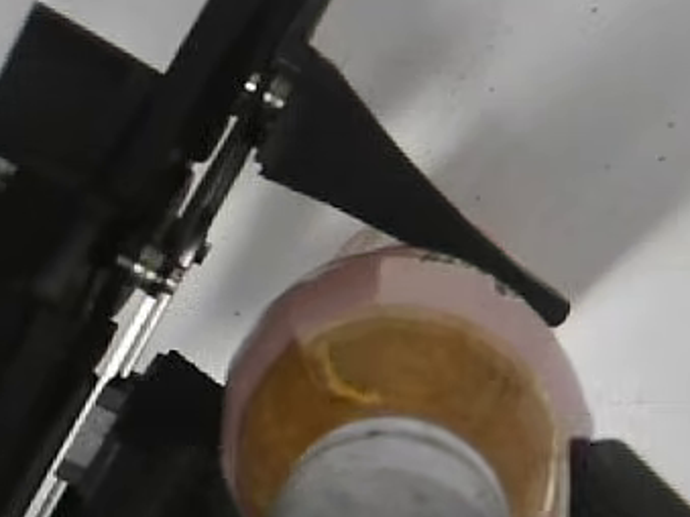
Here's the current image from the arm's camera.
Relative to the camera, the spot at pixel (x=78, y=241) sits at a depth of 157 mm.
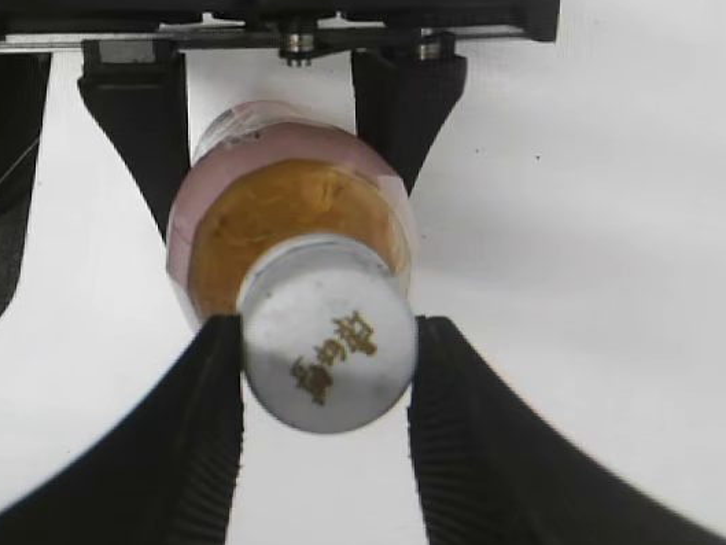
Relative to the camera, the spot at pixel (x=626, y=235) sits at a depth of 349 mm.
